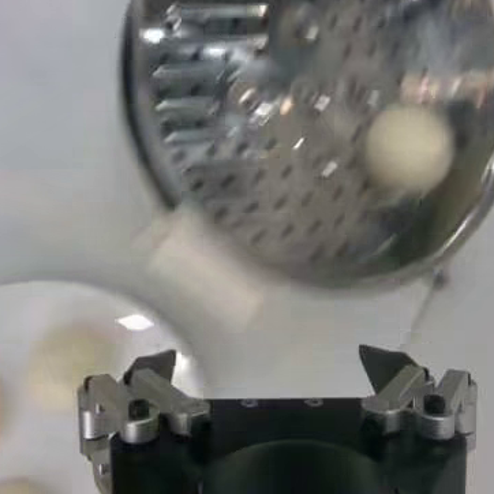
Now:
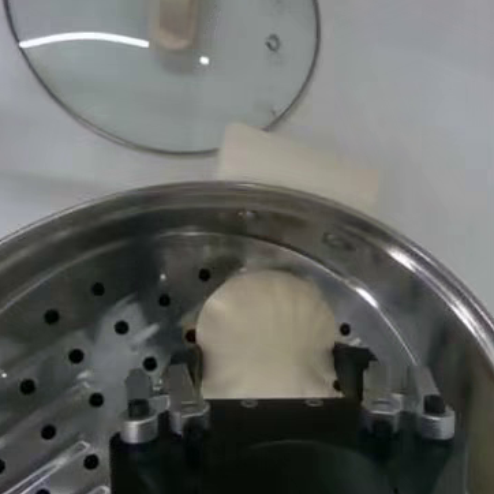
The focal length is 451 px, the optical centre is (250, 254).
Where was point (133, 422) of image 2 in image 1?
on the gripper
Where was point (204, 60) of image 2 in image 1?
out of view
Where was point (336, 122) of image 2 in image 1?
out of view
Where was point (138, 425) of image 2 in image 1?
on the gripper
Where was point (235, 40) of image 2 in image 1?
out of view
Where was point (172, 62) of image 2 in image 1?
out of view
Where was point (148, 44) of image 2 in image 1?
out of view
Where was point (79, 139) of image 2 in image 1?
out of view
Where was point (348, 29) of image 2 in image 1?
out of view
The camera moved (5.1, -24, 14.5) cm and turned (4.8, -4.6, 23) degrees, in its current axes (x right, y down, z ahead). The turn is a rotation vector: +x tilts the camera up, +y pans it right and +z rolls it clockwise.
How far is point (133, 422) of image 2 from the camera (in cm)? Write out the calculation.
In image 1: it moves with the camera, so can't triangulate
Depth by eye ~ 14.6 cm
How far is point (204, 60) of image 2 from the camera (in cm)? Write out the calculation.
In image 1: out of view, so can't triangulate
Depth by eye ~ 41.6 cm
